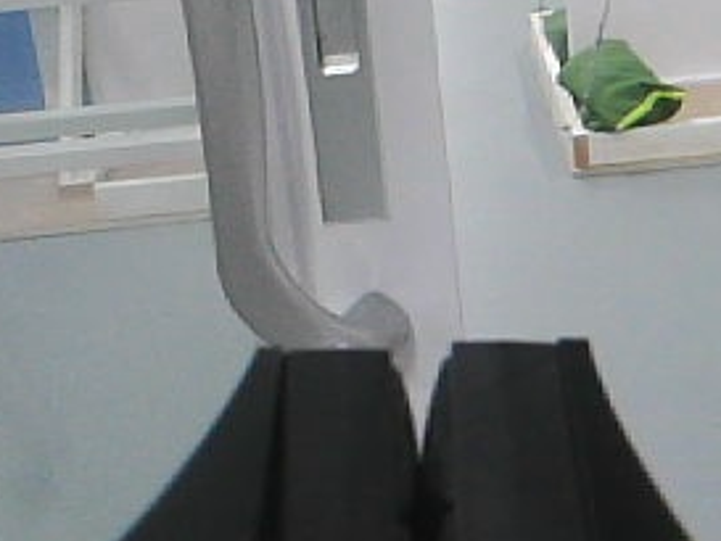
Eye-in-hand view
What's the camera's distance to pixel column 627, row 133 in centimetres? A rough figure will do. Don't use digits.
two hundred eighty-five centimetres
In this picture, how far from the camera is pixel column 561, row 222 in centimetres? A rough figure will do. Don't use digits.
two hundred sixty-four centimetres
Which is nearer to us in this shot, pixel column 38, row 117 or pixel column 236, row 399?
pixel column 236, row 399
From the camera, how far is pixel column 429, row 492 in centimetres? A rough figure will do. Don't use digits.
ten centimetres
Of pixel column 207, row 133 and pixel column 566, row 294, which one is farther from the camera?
pixel column 566, row 294
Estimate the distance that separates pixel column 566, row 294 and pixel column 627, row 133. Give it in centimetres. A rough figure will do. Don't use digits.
sixty-six centimetres
